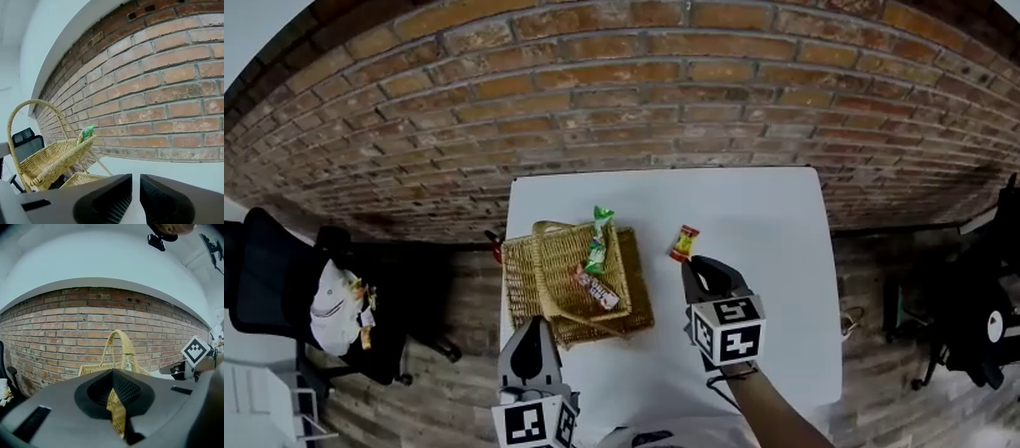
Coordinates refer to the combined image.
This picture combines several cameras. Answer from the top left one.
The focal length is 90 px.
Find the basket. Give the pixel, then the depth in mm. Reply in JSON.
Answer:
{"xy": [52, 154], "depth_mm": 269}

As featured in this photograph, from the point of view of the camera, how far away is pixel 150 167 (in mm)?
320

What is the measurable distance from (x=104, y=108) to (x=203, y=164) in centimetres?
49.8

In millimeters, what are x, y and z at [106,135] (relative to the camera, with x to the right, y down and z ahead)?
(-34, 124, 505)

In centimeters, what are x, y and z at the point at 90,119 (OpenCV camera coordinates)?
(-12.5, 4.0, 56.3)

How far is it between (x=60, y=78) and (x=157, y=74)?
70.2cm

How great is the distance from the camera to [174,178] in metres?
0.22

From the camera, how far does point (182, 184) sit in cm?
5.2

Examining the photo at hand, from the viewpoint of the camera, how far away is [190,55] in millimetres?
210

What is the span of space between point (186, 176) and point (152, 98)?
30.4 cm

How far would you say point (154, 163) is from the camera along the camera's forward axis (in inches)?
13.22

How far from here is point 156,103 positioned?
310 mm

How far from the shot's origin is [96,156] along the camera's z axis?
61.9 cm

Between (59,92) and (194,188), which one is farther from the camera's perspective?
(59,92)

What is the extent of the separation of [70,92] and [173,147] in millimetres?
684

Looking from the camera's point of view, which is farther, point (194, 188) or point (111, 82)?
point (111, 82)

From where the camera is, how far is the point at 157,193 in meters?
0.06

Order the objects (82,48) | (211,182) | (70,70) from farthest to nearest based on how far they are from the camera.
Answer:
(70,70)
(82,48)
(211,182)
